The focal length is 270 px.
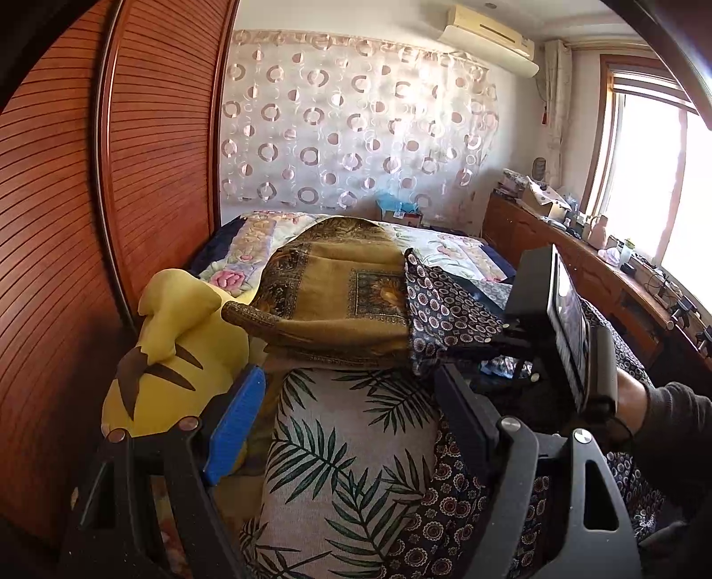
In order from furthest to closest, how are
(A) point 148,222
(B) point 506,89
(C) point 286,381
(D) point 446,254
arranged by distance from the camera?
(B) point 506,89
(D) point 446,254
(A) point 148,222
(C) point 286,381

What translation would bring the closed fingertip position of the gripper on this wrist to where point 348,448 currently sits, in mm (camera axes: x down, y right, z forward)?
(87, 0, 71)

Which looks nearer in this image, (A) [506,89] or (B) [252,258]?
(B) [252,258]

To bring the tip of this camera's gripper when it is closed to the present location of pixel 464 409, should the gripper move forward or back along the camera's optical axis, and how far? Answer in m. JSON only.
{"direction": "back", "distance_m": 0.049}

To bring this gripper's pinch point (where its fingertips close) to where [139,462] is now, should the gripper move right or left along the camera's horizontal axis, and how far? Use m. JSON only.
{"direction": "left", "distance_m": 0.064}

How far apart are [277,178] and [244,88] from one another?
0.793 m

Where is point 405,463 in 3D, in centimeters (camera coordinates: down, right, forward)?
(13.6, 4.7, 19.5)

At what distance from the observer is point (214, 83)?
0.755m

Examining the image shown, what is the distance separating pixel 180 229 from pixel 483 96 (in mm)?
2291

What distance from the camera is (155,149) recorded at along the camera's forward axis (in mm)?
557

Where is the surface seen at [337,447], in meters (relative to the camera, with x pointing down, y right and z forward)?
(0.121, -0.009, 0.202)

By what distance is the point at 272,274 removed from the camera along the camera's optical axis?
0.319m

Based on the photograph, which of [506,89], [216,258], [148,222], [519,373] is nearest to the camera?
[519,373]

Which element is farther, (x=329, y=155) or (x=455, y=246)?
(x=329, y=155)

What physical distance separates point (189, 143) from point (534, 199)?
2095mm

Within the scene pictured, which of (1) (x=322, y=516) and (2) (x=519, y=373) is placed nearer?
(1) (x=322, y=516)

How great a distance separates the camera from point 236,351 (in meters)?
0.464

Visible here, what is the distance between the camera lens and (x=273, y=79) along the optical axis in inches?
57.33

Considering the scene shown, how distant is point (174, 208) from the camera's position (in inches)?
29.46

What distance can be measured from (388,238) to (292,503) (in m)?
0.396

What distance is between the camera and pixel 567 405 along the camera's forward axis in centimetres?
14.0

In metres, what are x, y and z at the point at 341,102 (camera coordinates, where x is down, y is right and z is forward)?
(-1.421, -0.051, 1.614)

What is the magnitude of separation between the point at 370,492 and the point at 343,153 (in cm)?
208.1

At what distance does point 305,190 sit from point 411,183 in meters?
0.832

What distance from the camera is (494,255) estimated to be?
1420mm

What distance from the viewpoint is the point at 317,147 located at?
180.6cm

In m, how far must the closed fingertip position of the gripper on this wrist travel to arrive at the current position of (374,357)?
0.137
